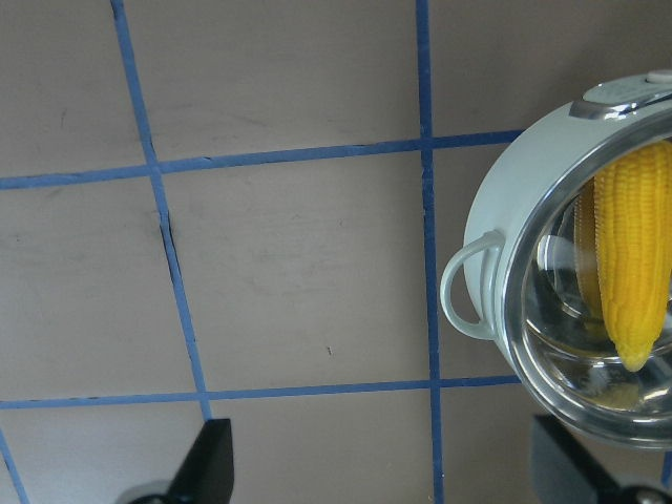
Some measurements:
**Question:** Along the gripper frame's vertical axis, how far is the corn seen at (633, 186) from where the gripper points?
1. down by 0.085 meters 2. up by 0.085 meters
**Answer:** 2

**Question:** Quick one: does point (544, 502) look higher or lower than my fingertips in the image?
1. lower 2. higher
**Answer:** 1

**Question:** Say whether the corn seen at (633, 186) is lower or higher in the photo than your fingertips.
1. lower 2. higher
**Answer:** 2

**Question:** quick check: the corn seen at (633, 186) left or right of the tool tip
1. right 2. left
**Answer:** 1

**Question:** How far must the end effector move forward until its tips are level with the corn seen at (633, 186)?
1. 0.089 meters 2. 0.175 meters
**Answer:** 2

